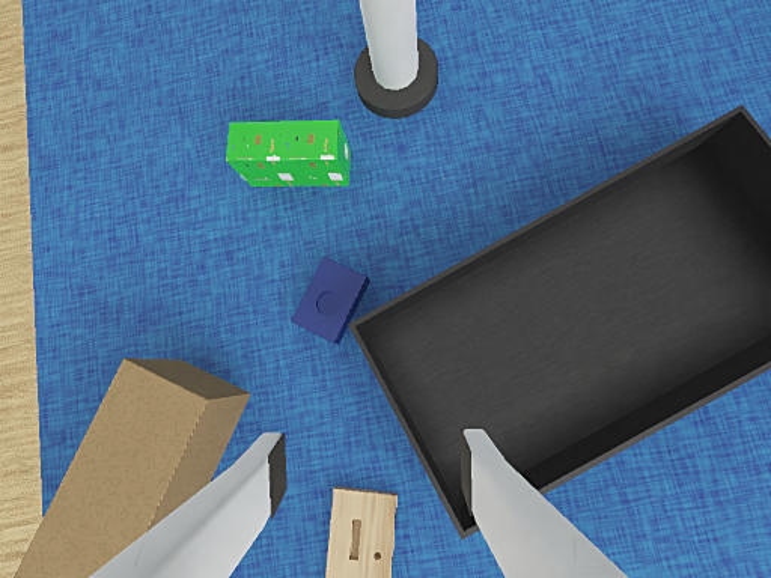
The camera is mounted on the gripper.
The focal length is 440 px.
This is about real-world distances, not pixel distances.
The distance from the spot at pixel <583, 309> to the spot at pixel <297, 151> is 0.307 metres.
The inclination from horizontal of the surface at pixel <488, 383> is 0°.
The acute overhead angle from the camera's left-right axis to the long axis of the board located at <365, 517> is 85°.
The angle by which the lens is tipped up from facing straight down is 12°.
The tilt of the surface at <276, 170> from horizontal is 90°.
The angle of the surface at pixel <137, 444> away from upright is 90°.
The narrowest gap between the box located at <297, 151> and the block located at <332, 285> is 0.083 metres.
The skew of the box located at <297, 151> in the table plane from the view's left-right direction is 2°.
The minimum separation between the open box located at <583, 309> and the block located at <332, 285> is 0.012 metres.
